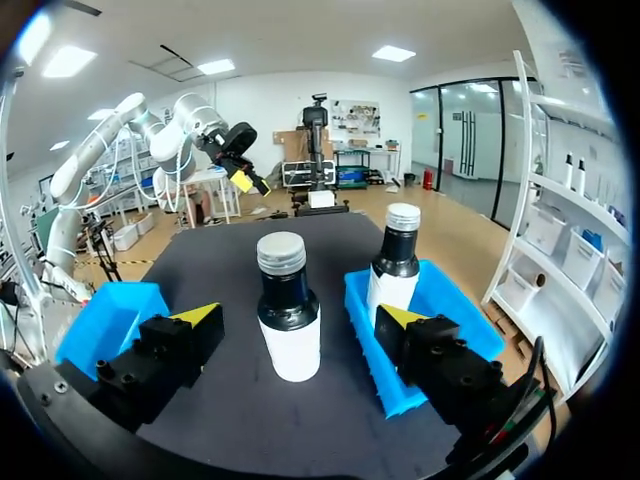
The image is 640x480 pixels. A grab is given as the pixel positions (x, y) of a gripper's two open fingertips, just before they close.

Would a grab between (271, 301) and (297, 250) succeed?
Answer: Yes

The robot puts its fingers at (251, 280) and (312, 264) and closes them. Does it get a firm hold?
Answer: Yes

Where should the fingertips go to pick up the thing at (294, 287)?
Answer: [[244, 273], [324, 274]]

